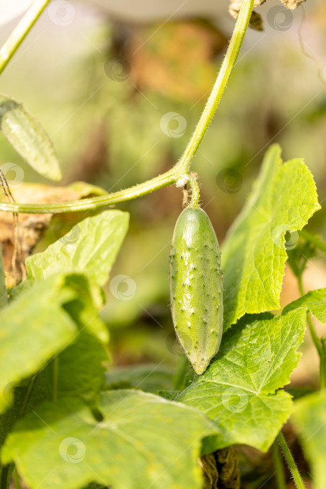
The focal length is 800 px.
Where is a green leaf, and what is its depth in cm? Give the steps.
Position in the image: (265, 235)
Endpoints: (226, 327), (293, 160)
Span in pixels = √((293 - 226)² + (327 - 160)²) = 180 px
Real span ≈ 10.7 cm
Distance from the camera = focal length × real span / span in pixels = 800 × 10.7 / 180 = 47.6 cm
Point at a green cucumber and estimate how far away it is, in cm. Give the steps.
Position in the image: (196, 287)
Endpoints: (192, 207), (200, 374)
Span in pixels = √((200 - 192)² + (374 - 207)²) = 167 px
Real span ≈ 8.8 cm
Distance from the camera = focal length × real span / span in pixels = 800 × 8.8 / 167 = 42.2 cm
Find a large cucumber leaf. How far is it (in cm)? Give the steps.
Position in the image: (250, 379)
Endpoints: (219, 448), (289, 312)
Span in pixels = √((289 - 219)² + (448 - 312)²) = 153 px
Real span ≈ 7.7 cm
Distance from the camera = focal length × real span / span in pixels = 800 × 7.7 / 153 = 40.3 cm
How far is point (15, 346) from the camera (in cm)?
32.7
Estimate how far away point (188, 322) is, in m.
0.422
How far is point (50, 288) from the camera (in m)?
0.336
